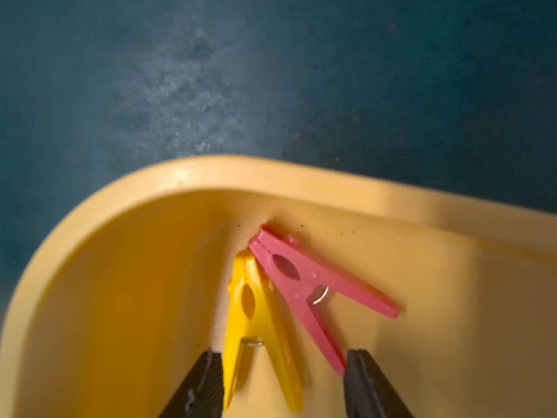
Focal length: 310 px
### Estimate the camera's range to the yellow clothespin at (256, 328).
roughly 128 mm

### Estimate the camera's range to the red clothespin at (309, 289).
roughly 125 mm

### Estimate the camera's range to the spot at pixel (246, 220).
roughly 129 mm

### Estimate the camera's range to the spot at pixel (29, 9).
roughly 129 mm

